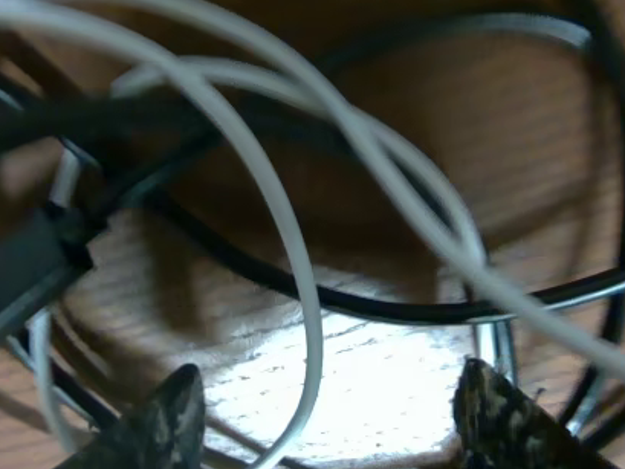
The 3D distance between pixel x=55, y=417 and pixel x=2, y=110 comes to 6.6cm.
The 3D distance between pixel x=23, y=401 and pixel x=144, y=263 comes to 4.7cm.
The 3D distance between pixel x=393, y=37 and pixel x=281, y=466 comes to 10.2cm.
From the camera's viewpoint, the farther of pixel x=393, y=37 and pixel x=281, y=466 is pixel x=281, y=466.
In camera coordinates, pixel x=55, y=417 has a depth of 11.1cm.
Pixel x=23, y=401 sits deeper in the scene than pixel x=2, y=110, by 2.0cm.
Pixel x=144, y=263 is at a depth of 10.7cm.
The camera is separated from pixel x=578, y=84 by 9.7cm.
